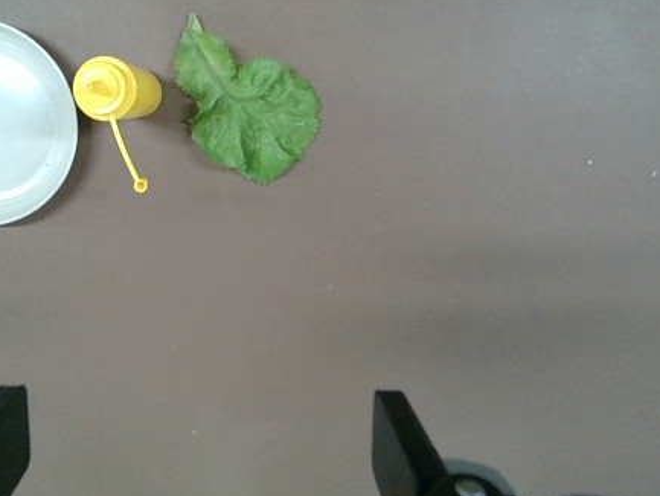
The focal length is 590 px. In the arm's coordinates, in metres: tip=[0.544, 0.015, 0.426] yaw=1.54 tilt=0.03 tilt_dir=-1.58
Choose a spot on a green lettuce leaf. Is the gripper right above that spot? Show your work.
Green lettuce leaf: at (256, 121)
Going straight down, the gripper lands at: (243, 198)
Error right in the picture ~ 0.014 m
Error up in the picture ~ 0.076 m
Picture right, in the arm's axes = (cos(yaw), sin(yaw)) = (cos(1.54), sin(1.54)) = (0.031, 1.000)
Picture up, in the arm's axes = (-sin(yaw), cos(yaw)) = (-1.000, 0.031)
Move = error right * picture right + error up * picture up = 0.014 * (0.031, 1.000) + 0.076 * (-1.000, 0.031) = (-0.076, 0.016) m
New position = tip + move = (0.544, 0.015) + (-0.076, 0.016) = (0.468, 0.031) m
Distance to move = sqrt((-0.076)**2 + 0.016**2) = 0.078 m
Lined up (within 0.02 m)? 0.078 >= 0.02, so no
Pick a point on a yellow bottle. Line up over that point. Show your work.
Yellow bottle: at (113, 90)
Going straight down, the gripper lands at: (243, 198)
Error right in the picture ~ -0.091 m
Error up in the picture ~ 0.100 m
Picture right, in the arm's axes = (cos(yaw), sin(yaw)) = (cos(1.54), sin(1.54)) = (0.031, 1.000)
Picture up, in the arm's axes = (-sin(yaw), cos(yaw)) = (-1.000, 0.031)
Move = error right * picture right + error up * picture up = -0.091 * (0.031, 1.000) + 0.100 * (-1.000, 0.031) = (-0.103, -0.088) m
New position = tip + move = (0.544, 0.015) + (-0.103, -0.088) = (0.441, -0.073) m
Distance to move = sqrt((-0.103)**2 + (-0.088)**2) = 0.135 m
Lined up already (within 0.02 m)? 0.135 >= 0.02, so no
